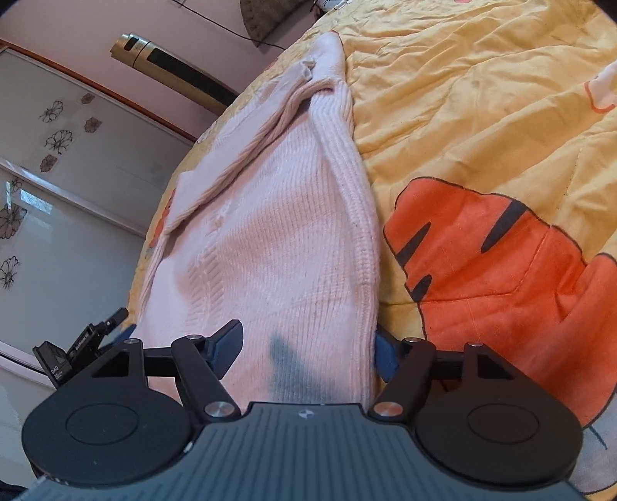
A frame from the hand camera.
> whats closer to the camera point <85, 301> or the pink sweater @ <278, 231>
Closer: the pink sweater @ <278, 231>
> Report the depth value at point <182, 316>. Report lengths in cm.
I'd estimate 32.9 centimetres.
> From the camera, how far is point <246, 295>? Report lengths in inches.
About 9.5 inches.
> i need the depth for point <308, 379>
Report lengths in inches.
Roughly 6.0 inches.
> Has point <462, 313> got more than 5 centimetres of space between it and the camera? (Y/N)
Y
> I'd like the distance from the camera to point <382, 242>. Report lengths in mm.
It's 162 millimetres away.
